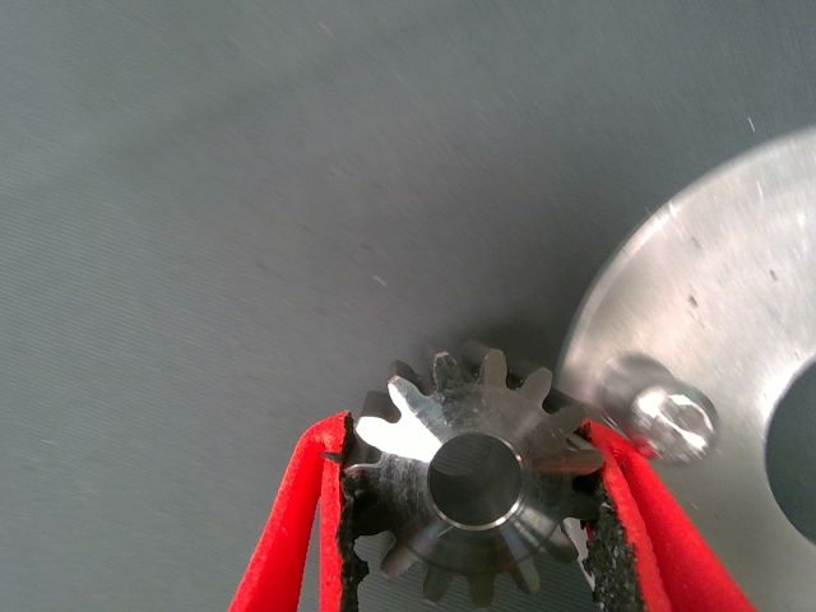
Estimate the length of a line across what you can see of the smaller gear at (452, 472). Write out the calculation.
Physical size ≈ 3.7 cm
Endpoints: (351, 458), (577, 491)
Size in the image = √((577 − 351)² + (491 − 458)²) = 228 px
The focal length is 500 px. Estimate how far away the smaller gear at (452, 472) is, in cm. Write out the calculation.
Distance = focal length × physical size / size in the image = 500 × 3.7 / 228 = 8.1 cm
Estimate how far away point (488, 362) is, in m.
0.082
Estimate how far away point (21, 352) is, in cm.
13.8
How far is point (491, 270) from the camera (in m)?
0.120
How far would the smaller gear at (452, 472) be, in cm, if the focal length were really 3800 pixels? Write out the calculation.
Distance = focal length × physical size / size in the image = 3800 × 3.7 / 228 = 61.7 cm
